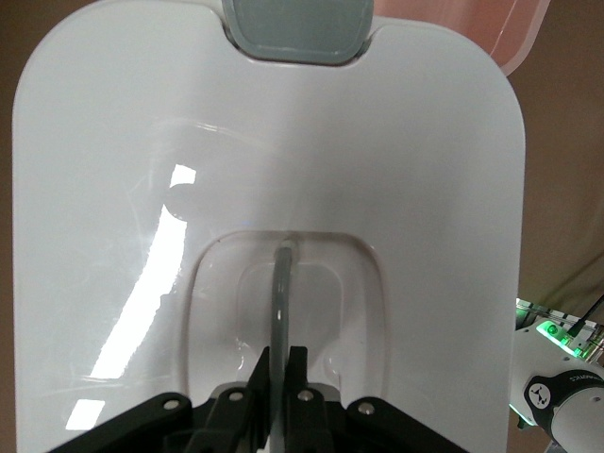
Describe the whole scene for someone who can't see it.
A black gripper reaches over a large, glossy white lid with rounded corners and a grey piece at its top edge, holding or lining up with a thin greyish strip near a recessed area. The lid sits on a brown surface, with a pinkish item behind it at the top right. Part of a white and black robotic device with glowing green lights is visible at the lower right.

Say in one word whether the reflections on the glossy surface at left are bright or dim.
Bright

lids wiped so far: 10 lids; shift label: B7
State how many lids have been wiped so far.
10 lids

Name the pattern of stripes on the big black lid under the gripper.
The lid is plain white, without stripes.

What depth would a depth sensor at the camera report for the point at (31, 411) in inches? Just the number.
6.7

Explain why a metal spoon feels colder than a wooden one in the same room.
Metal conducts heat away from your hand faster than wood does.

